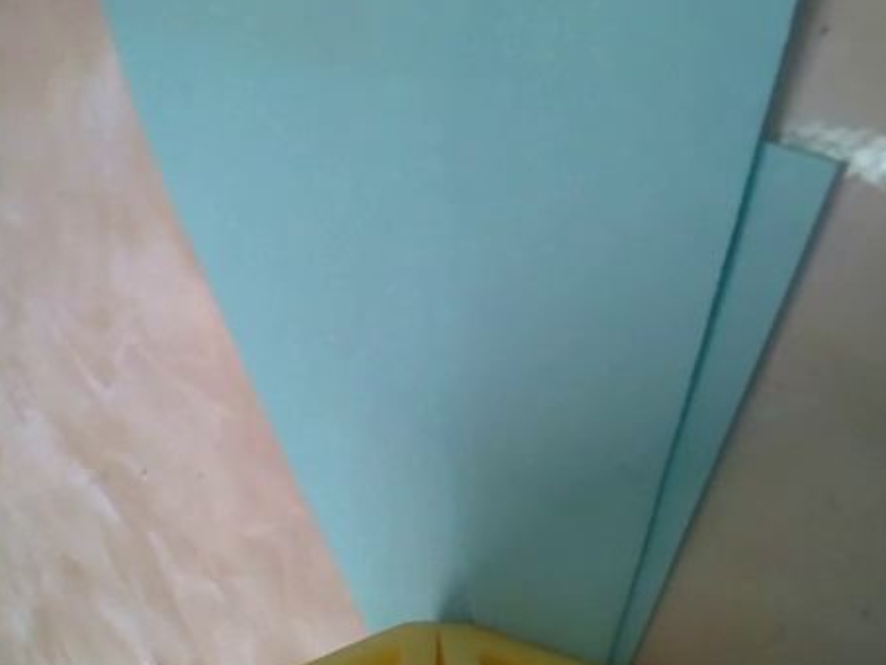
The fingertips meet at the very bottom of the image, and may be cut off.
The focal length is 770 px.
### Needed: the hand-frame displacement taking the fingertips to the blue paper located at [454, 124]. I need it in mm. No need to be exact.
right: 0 mm, then up: 61 mm, then forward: 12 mm

